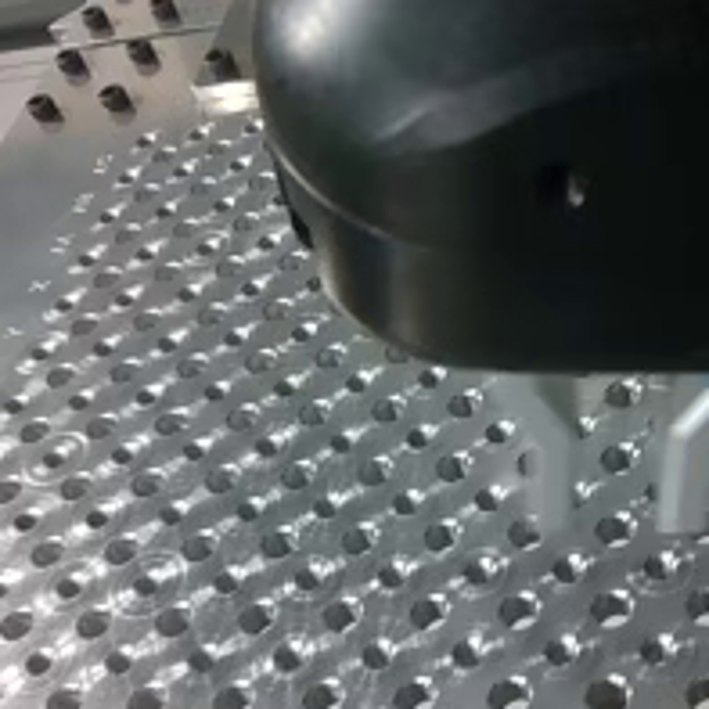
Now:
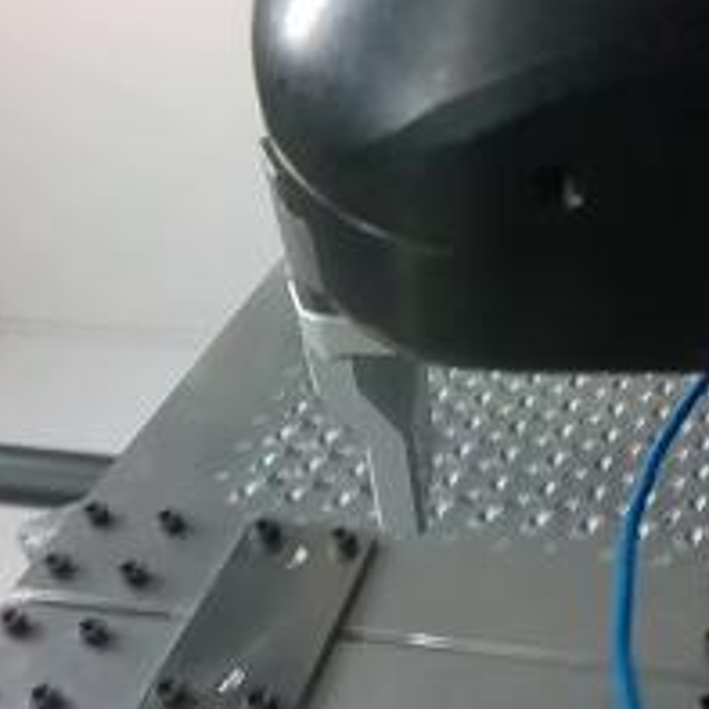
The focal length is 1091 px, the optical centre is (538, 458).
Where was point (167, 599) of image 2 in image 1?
[198, 19]
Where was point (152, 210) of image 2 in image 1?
out of view
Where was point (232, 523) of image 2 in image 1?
out of view
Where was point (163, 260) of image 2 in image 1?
out of view
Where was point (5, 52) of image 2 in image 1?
out of view
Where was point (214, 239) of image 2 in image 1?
out of view
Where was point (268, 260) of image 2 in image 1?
out of view
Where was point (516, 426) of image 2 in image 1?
out of view
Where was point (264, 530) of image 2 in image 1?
out of view
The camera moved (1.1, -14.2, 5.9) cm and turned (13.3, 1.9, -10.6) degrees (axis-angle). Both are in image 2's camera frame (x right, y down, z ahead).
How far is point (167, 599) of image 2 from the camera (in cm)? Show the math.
Match in image 1: (198, 19)
Lens distortion: small
With the camera's turn undone = (198, 19) rotated by (-13.3, -1.9, 10.6) degrees = (242, 235)
Disparity in y = 235 - 599 = -364 px
Pixels from centre = 235 - 458 = -223 px
Depth = (focal length · move down - pixels from centre · move ahead) / disparity = (1091 · (-14.2) - (-223) · 5.9) / (-364) = (-15492.2 - (-1315.7)) / (-364) = -14176.5 / (-364) = 38.9 cm
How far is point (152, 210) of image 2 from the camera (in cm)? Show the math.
Match in image 1: out of view, so can't triangulate
Estimated depth ≈ 168.9 cm
